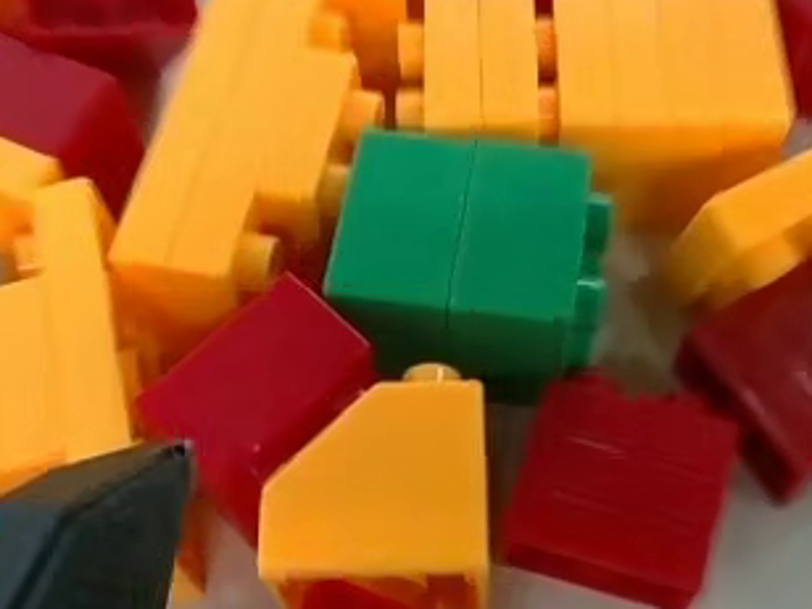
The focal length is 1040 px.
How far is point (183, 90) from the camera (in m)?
0.163
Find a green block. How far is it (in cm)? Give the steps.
Location: (407, 188)
Edges: (381, 367), (409, 136)
Span in pixels = sqrt((409 - 381)^2 + (367 - 136)^2) = 233 px
True span: about 3.4 cm
Distance from the camera = focal length * true span / span in pixels = 1040 * 3.4 / 233 = 15.2 cm
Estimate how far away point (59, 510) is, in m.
0.074
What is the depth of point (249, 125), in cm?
15.9
